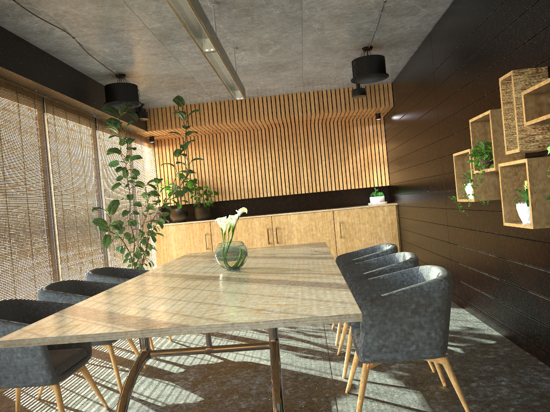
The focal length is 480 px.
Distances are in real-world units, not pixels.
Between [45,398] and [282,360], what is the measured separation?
82.1 inches

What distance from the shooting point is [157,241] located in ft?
31.5

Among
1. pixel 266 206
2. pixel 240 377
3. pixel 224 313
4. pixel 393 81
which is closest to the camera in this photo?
pixel 224 313

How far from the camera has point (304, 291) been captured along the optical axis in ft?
9.60

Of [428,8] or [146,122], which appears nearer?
[428,8]

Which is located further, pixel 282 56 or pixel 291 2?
pixel 282 56

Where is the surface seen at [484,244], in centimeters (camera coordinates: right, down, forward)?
(215, 39, 487)

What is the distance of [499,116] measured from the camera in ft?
12.6

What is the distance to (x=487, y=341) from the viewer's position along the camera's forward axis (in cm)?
448

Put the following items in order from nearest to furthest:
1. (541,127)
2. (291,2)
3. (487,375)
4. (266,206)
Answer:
1. (541,127)
2. (487,375)
3. (291,2)
4. (266,206)

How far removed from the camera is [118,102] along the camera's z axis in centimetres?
653

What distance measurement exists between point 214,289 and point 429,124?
4.43 meters

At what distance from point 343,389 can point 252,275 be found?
112cm

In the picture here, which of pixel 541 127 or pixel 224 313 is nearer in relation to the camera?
pixel 224 313

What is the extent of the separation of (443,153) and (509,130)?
2430 millimetres

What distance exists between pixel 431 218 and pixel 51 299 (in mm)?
5046

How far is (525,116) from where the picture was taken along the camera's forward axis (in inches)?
128

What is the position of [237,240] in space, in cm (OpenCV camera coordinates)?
(-75, 69, 948)

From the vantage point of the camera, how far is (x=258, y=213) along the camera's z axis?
10265 millimetres

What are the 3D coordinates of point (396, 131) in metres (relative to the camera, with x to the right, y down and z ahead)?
(2.23, -1.37, 8.77)

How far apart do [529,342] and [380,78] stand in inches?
151

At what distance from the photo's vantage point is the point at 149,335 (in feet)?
7.56

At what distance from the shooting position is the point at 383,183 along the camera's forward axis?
9.89m
